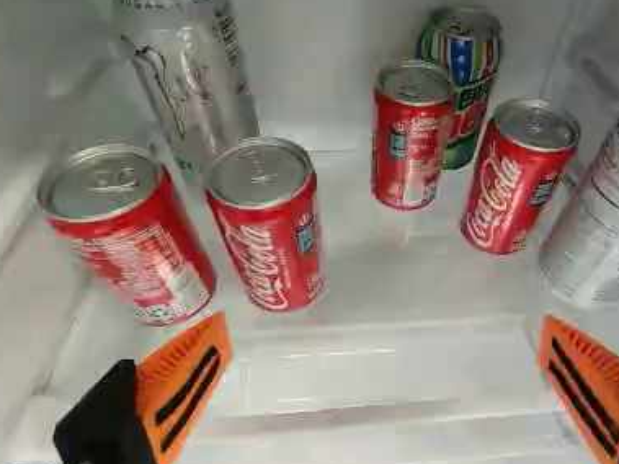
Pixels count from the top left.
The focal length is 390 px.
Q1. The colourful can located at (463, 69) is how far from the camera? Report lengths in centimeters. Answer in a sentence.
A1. Looking through the camera, the colourful can located at (463, 69) is about 26.8 cm away.

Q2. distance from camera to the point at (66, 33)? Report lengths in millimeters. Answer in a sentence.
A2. The point at (66, 33) is at a depth of 284 mm.

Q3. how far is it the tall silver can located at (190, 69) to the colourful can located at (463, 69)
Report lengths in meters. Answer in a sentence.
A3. The vector from the tall silver can located at (190, 69) to the colourful can located at (463, 69) has a length of 0.179 m.

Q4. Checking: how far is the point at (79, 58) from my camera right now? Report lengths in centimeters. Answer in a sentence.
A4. Relative to the camera, the point at (79, 58) sits at a depth of 29.6 cm.

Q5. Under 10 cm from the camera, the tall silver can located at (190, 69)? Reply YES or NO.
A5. NO

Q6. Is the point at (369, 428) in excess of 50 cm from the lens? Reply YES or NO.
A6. NO

